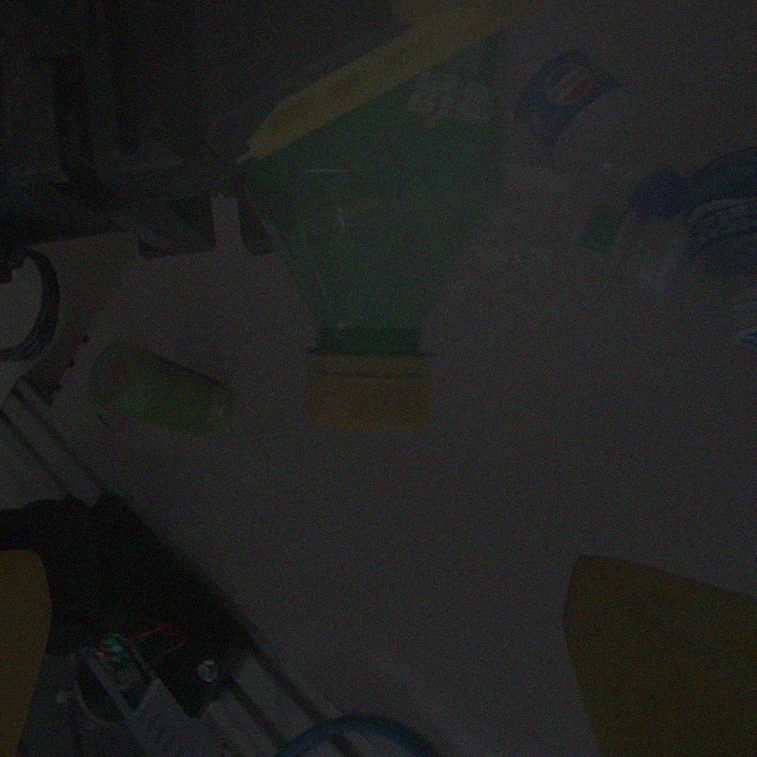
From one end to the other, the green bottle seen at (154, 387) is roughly 114 mm.
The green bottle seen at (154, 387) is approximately 48 mm in width.
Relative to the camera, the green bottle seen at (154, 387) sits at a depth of 471 mm.
